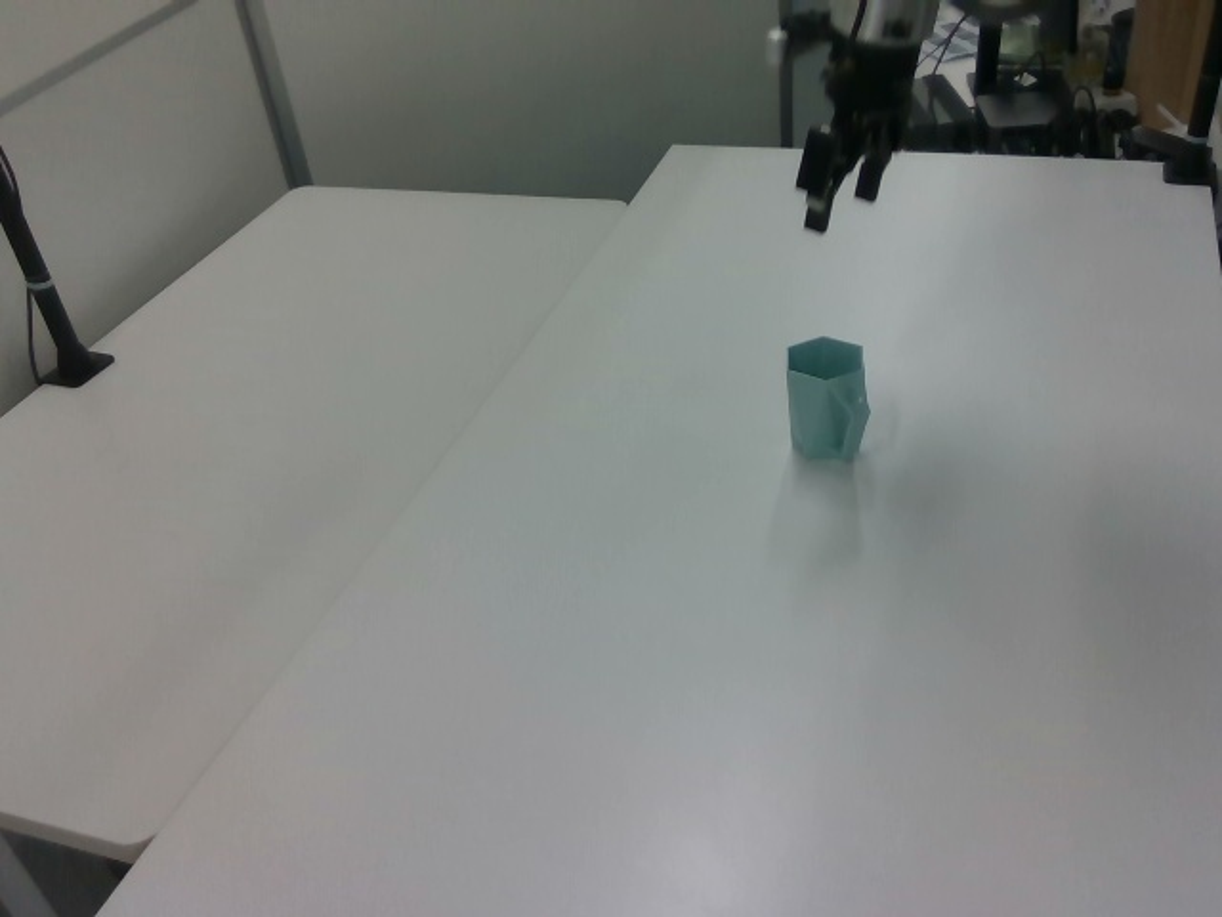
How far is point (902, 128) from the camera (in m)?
1.096
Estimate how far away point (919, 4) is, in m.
0.947
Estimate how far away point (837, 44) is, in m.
0.997
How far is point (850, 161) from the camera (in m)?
1.031
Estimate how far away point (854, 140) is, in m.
1.031
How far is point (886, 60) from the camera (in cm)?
97.7
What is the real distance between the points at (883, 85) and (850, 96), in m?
0.029
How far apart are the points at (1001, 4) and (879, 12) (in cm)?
13.0
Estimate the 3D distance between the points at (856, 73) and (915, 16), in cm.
6.5
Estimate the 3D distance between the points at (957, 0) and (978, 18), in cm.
2.1
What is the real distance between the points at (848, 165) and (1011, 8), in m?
0.214
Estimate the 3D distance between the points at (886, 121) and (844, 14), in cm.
11.5
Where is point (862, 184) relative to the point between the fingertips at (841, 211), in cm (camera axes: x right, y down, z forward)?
2.5, -3.1, 2.3
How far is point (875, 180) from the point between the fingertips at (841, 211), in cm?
4.9
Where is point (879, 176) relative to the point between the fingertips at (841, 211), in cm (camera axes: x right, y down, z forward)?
3.8, -3.4, 0.7
